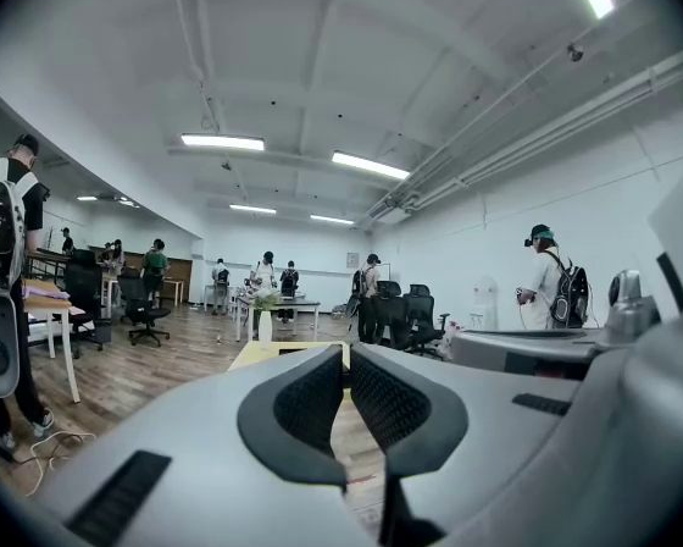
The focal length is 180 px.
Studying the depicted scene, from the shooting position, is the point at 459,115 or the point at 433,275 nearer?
the point at 459,115

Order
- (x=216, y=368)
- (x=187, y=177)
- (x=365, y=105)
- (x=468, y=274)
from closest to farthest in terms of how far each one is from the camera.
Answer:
(x=216, y=368), (x=365, y=105), (x=468, y=274), (x=187, y=177)

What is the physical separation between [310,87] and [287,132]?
0.937m

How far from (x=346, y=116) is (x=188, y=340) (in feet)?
13.222

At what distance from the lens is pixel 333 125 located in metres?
2.366

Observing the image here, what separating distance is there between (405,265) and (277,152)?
143.76 inches

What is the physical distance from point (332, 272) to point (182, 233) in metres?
4.667

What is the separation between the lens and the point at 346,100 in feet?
6.327

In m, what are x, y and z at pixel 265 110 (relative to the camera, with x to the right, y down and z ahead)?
(-1.143, -2.375, 2.023)

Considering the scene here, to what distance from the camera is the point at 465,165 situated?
2.464 m

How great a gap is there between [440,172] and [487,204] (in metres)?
1.160

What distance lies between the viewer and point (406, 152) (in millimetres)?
2798

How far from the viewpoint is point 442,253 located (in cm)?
322.3

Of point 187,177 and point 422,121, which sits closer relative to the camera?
point 422,121

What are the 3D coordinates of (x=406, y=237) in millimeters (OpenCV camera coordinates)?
(1604, -873, 4320)

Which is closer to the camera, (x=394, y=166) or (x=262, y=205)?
(x=394, y=166)

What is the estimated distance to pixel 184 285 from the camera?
4673 millimetres

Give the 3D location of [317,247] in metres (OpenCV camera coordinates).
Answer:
(-0.737, -0.806, 5.618)

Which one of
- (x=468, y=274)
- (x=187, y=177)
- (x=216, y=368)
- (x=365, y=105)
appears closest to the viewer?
(x=216, y=368)

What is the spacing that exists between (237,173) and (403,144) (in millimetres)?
3301

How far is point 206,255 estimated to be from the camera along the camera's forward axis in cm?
481.8

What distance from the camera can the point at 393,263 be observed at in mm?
4784

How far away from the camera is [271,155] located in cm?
290.1
